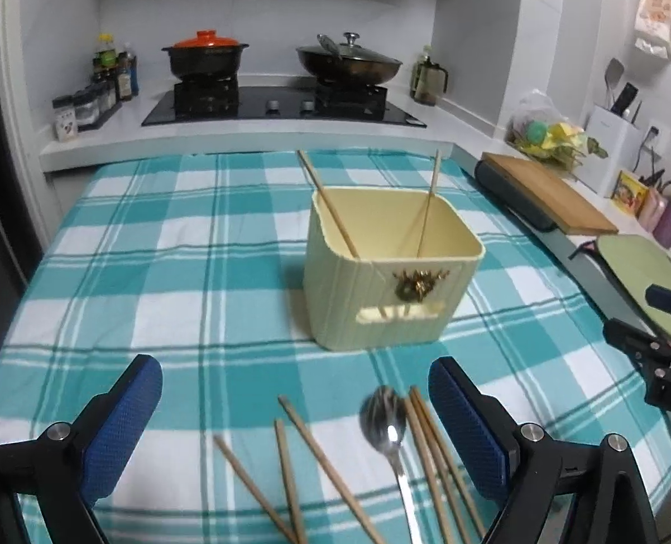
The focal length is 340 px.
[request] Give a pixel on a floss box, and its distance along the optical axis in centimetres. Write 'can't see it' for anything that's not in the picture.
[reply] can't see it
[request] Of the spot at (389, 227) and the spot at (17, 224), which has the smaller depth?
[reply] The spot at (389, 227)
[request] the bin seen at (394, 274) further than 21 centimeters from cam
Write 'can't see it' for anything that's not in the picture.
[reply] Yep
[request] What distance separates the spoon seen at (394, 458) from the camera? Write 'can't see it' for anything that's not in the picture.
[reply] 26.7 centimeters
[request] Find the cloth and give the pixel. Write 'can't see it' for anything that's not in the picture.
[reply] (162, 252)
